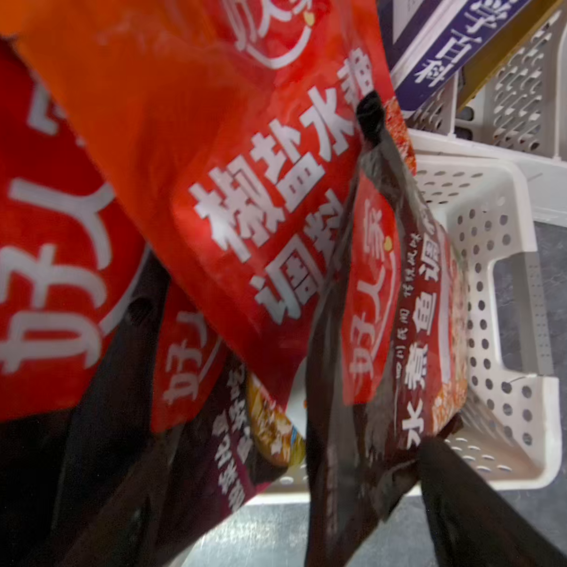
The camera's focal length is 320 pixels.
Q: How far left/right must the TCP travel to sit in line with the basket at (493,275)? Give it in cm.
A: 16.7 to the right
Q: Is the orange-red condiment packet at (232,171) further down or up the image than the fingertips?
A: up
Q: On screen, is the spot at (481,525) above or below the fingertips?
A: below
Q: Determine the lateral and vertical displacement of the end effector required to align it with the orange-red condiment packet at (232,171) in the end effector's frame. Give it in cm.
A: 2.0 to the left and 6.9 up
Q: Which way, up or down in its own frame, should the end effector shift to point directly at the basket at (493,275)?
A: down
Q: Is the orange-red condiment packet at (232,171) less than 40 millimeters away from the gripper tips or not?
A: no
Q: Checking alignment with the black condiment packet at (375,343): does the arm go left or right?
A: right
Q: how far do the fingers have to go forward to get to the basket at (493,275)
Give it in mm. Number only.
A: 173
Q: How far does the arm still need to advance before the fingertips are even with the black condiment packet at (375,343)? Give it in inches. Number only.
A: 2.4
